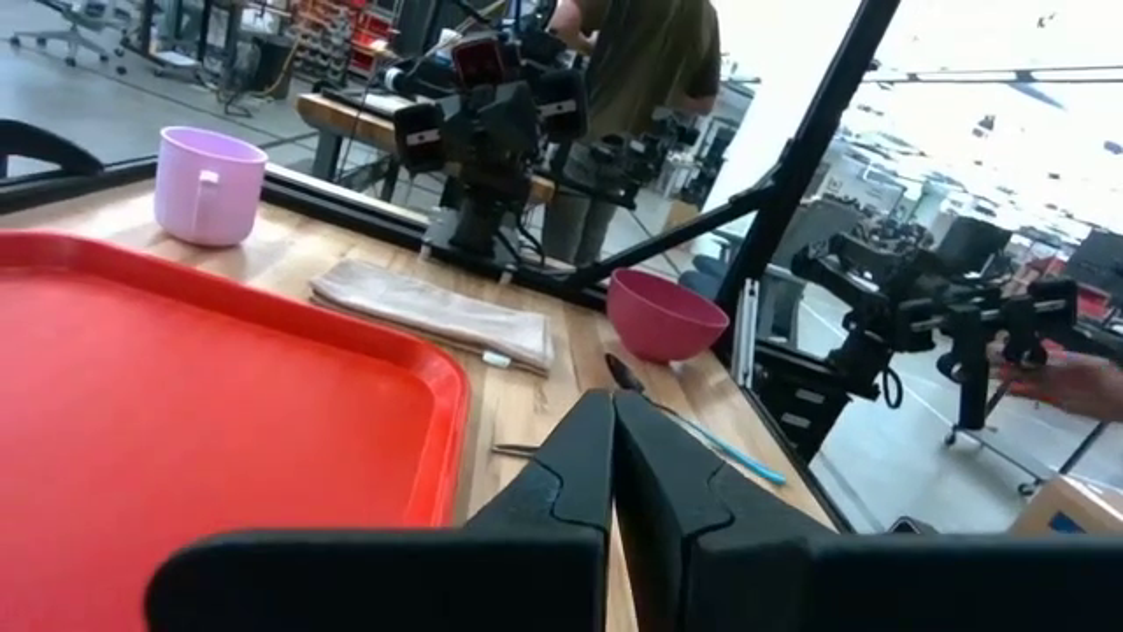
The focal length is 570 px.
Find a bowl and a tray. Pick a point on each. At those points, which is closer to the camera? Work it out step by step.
Bowl: at (669, 323), depth ≈ 64.7 cm
Tray: at (220, 409), depth ≈ 35.1 cm
Depths: 35.1 < 64.7
Closer: tray
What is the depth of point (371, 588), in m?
0.035
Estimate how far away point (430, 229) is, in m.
0.778
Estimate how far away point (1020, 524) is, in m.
2.531
